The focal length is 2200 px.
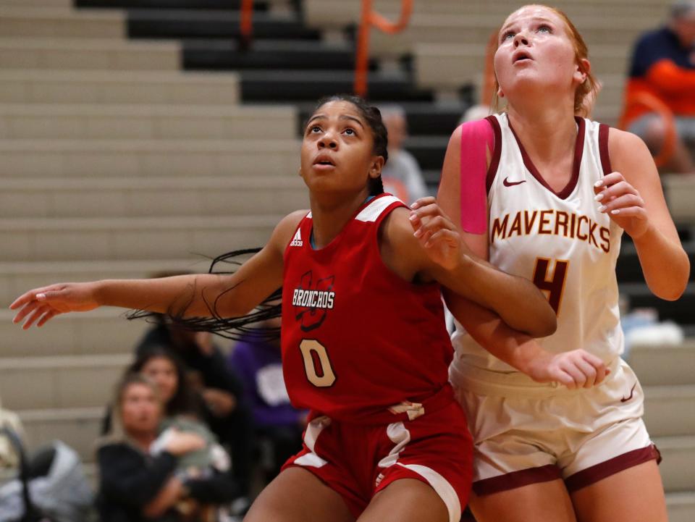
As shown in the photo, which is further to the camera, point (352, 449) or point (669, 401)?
point (669, 401)

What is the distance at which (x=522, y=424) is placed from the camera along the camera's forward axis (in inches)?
197

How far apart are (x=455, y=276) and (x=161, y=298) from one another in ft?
3.97

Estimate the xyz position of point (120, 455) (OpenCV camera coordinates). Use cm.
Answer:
(-98, 84, 953)

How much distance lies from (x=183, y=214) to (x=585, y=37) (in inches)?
182

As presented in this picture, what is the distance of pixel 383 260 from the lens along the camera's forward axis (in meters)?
4.93

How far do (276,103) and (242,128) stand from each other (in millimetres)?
966

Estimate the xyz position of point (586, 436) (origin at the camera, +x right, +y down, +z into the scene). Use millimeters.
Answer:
(547, 401, 5026)

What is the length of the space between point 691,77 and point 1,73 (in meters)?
4.58

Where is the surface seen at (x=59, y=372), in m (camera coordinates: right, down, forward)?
(-1.48, 0.57, 11.26)

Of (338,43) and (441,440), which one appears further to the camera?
(338,43)

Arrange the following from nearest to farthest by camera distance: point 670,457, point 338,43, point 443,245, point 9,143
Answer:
point 443,245, point 670,457, point 9,143, point 338,43

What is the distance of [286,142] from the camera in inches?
574

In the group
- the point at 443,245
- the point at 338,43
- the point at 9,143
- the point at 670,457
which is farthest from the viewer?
the point at 338,43

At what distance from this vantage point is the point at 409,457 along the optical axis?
4893 millimetres

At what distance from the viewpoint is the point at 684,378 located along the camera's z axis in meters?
12.2

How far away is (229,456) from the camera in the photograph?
10717mm

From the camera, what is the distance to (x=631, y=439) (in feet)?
16.5

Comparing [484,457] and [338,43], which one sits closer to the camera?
[484,457]

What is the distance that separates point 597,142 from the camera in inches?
200

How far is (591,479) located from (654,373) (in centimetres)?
720

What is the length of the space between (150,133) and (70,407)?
3.49 m

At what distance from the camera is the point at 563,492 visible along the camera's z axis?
195 inches
